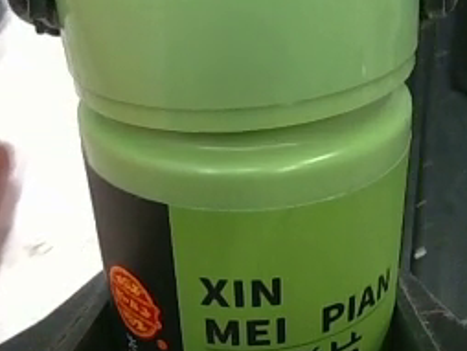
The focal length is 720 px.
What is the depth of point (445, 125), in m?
0.372
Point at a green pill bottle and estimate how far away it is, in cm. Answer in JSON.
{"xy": [239, 35], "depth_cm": 7.8}
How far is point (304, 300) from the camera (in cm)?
9.8
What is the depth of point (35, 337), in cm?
10.4
